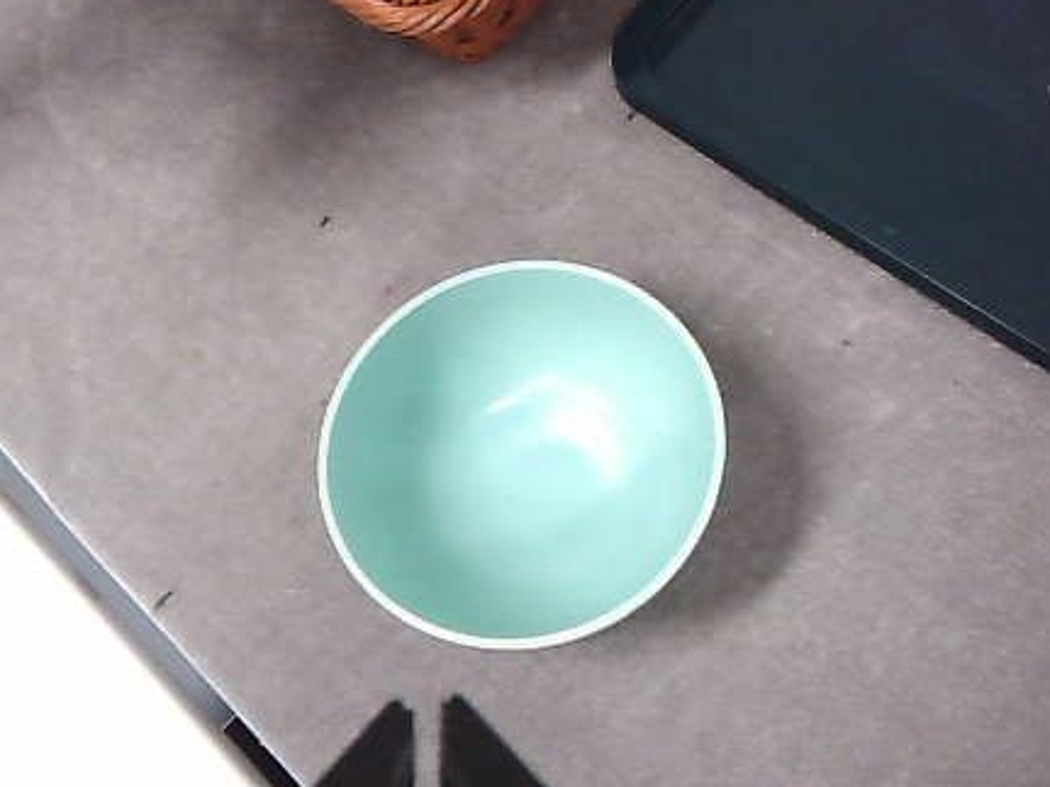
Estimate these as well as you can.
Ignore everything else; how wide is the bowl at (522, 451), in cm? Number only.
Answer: 13
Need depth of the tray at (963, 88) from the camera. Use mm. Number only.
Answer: 371
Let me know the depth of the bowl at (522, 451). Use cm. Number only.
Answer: 38
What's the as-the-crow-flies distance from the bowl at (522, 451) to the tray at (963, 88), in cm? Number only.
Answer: 19
